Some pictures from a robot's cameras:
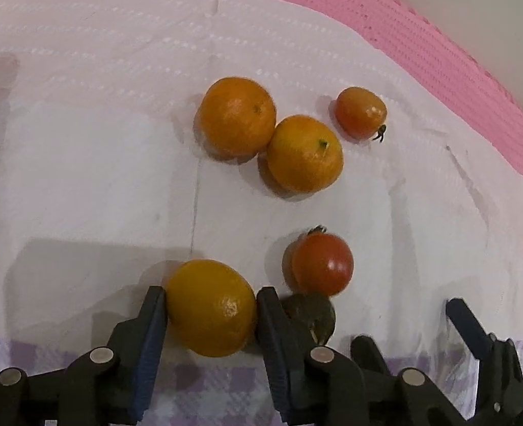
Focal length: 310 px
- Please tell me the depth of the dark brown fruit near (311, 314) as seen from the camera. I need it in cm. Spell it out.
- thirteen centimetres
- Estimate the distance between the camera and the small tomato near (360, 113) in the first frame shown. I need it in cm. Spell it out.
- eighteen centimetres
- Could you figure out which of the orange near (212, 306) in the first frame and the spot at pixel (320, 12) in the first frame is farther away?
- the spot at pixel (320, 12) in the first frame
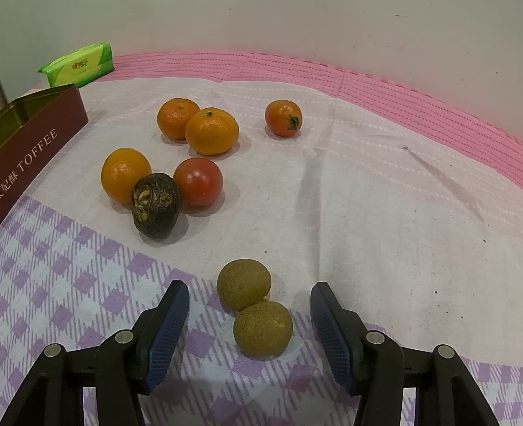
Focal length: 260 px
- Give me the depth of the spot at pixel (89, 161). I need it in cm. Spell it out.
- nineteen centimetres
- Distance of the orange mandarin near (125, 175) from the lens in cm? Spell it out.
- fourteen centimetres
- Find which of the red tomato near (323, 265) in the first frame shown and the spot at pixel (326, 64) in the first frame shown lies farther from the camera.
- the spot at pixel (326, 64) in the first frame shown
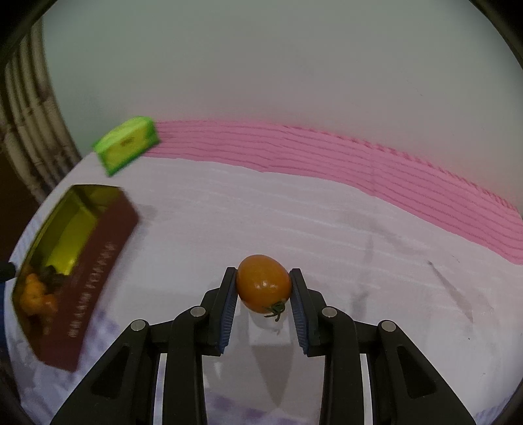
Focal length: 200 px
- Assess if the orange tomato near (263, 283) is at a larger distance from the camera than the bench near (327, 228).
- no
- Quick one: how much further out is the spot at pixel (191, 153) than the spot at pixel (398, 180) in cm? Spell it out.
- seven centimetres
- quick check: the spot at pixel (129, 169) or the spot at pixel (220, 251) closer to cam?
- the spot at pixel (220, 251)
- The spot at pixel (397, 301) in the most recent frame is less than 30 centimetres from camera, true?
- yes
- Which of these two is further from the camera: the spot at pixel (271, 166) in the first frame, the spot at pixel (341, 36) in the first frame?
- the spot at pixel (341, 36) in the first frame
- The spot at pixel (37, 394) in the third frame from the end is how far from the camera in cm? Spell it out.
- five centimetres
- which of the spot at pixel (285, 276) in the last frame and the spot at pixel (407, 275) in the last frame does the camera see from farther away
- the spot at pixel (407, 275) in the last frame
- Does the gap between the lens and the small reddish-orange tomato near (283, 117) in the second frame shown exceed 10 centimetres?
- yes
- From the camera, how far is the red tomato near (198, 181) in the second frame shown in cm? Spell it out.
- fourteen centimetres
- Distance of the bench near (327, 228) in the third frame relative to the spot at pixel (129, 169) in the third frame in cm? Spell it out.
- thirty-five centimetres
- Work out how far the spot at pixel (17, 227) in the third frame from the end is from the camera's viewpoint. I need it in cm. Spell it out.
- eleven centimetres
